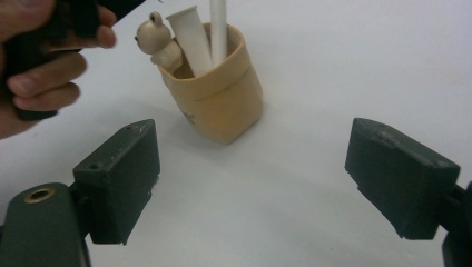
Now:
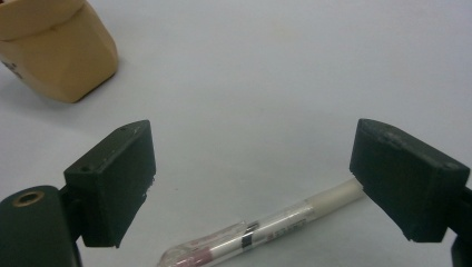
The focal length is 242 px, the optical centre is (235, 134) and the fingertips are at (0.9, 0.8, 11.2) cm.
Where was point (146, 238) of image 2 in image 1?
out of view
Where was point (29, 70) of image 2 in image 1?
[203, 121]
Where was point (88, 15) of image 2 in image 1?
[251, 73]
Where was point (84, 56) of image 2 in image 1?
[243, 106]
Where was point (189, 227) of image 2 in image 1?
out of view
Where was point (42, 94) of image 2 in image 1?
[205, 136]
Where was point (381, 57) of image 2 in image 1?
out of view
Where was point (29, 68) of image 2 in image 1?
[203, 119]
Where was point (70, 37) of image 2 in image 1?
[237, 93]
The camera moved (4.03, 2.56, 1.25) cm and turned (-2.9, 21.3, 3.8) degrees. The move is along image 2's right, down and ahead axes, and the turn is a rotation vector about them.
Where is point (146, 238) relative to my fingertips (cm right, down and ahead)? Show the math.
Match in image 1: out of view, so can't triangulate
Estimated depth ≈ 13.1 cm
Right of the camera = (x - centre x) × depth / focal length = (146 - 235) × 13.1 / 242 = -4.8 cm
Down from the camera = (y - centre y) × depth / focal length = (238 - 134) × 13.1 / 242 = 5.6 cm
Offset = (right, down, depth) - fingertips = (-4.8, 5.6, 13.1) - (0.9, 0.8, 11.2) = (-5.7, 4.8, 1.9) cm
Between the fingers? no
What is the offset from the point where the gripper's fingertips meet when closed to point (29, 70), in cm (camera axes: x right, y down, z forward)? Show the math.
Match in image 1: (203, 121)
Lens distortion: small
Without the rotation = (203, 121) rotated by (2.9, -21.3, -3.8) degrees = (100, 112)
Shift in x = 100 - 29 = 71 px
Pixels from centre = 100 - 235 = -135 px
Depth = (focal length × move right - pixels from centre × move ahead) / shift = (242 × 4.03 - (-135) × 1.25) / 71 = (975.26 - (-168.75)) / 71 = 1144.01 / 71 = 16.1 cm
Right of the camera = (x - centre x) × depth / focal length = (29 - 235) × 16.1 / 242 = -13.7 cm
Down from the camera = (y - centre y) × depth / focal length = (70 - 134) × 16.1 / 242 = -4.3 cm
Offset = (right, down, depth) - fingertips = (-13.7, -4.3, 16.1) - (0.9, 0.8, 11.2) = (-14.6, -5.1, 4.9) cm
Between the fingers? no
